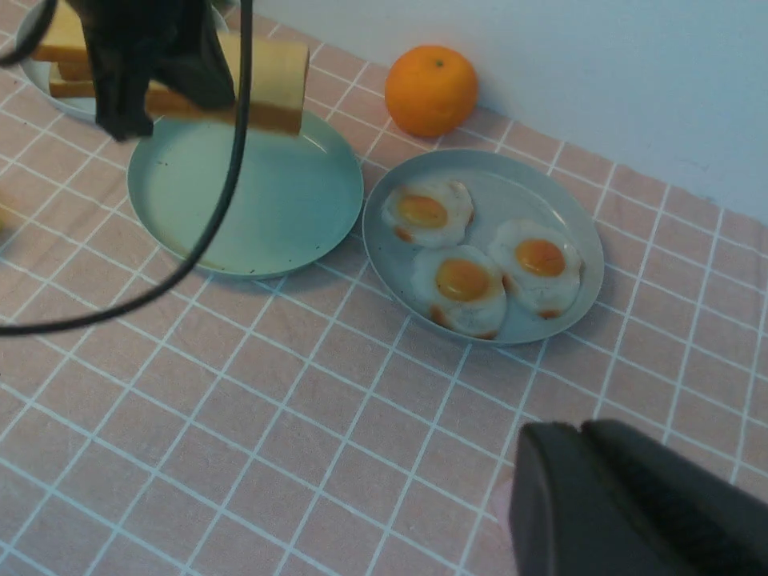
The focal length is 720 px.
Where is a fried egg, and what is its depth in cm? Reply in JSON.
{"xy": [456, 277], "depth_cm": 55.4}
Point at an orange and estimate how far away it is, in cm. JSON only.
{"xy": [431, 90], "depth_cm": 60.9}
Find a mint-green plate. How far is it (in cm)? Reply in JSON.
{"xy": [292, 214], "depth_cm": 58.4}
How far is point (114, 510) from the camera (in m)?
0.45
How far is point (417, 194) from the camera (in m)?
0.60
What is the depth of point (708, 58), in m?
0.56
